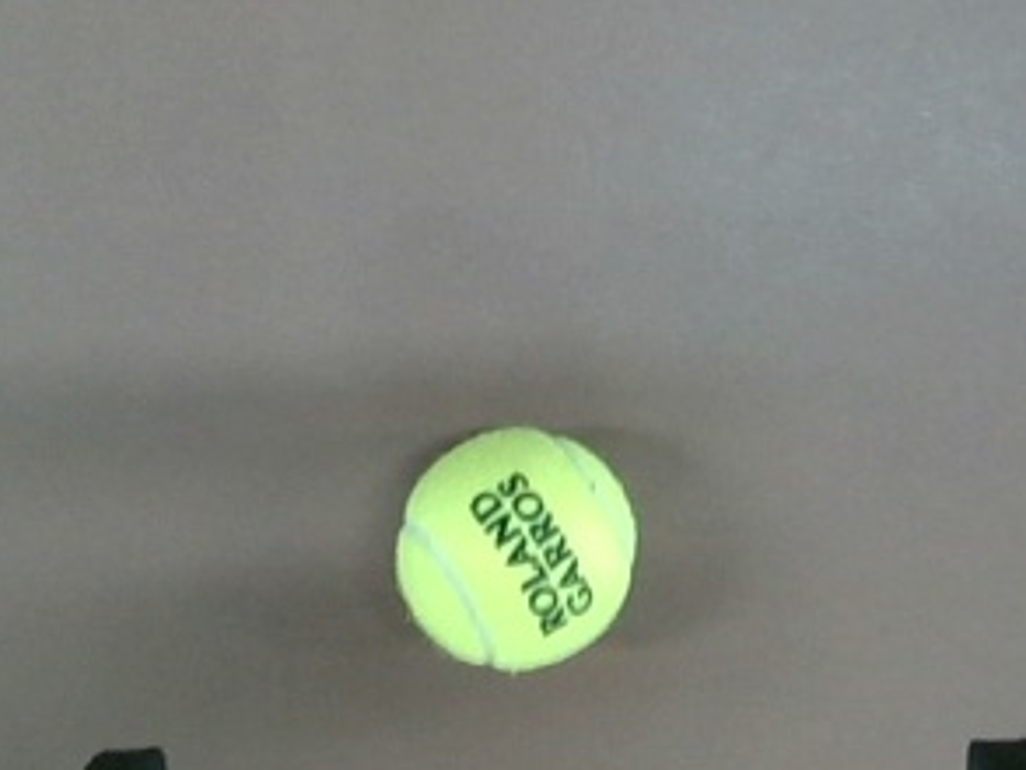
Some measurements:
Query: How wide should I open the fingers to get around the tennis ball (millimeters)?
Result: 64 mm
